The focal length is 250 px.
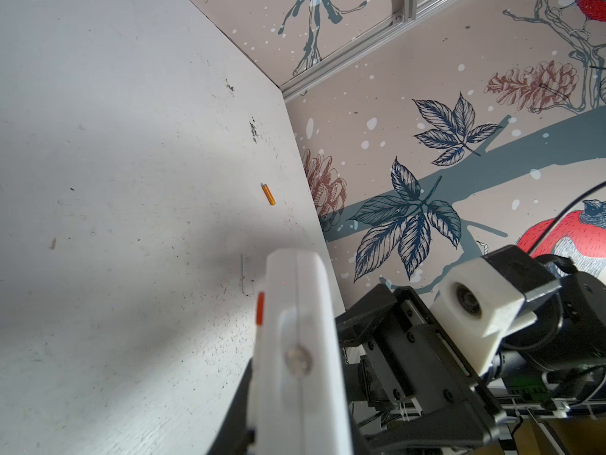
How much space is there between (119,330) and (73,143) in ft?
0.516

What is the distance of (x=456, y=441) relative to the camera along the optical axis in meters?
0.159

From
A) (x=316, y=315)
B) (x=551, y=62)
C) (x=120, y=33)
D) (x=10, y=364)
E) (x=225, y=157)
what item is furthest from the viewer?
(x=551, y=62)

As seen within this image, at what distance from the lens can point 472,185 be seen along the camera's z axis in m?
0.702

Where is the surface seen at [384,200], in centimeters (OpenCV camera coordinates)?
(24.1, -7.8, 78.9)

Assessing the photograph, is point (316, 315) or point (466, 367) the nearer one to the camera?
point (316, 315)

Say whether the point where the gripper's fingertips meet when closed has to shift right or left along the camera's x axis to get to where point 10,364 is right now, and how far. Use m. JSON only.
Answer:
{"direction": "left", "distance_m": 0.172}

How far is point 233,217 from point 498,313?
0.337 metres

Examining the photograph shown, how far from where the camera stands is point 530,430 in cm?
69.3

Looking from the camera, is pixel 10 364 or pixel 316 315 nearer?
pixel 316 315

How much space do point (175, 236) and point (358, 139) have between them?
2.191 feet

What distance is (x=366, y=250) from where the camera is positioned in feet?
2.687

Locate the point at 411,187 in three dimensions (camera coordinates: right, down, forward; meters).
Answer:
(0.308, -0.110, 0.758)

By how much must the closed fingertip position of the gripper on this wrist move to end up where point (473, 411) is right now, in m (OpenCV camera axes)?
(0.113, 0.058, 0.075)

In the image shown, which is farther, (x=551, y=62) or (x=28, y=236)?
(x=551, y=62)

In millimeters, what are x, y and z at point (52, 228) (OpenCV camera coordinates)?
(-191, 0, 182)

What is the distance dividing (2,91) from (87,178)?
75mm

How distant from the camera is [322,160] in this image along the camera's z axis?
0.858m

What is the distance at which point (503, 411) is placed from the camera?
17.6 cm

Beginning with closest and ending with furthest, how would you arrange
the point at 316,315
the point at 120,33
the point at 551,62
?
the point at 316,315
the point at 120,33
the point at 551,62

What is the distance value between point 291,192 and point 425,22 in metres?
0.588

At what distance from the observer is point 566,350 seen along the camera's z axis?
195 millimetres

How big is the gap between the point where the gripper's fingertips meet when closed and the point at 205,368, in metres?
0.227

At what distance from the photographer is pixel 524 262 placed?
15.6 centimetres

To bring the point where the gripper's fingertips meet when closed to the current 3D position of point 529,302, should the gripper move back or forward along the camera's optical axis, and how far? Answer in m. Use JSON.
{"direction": "forward", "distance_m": 0.053}

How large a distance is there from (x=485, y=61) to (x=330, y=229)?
580 mm

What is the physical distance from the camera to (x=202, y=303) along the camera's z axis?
0.967 feet
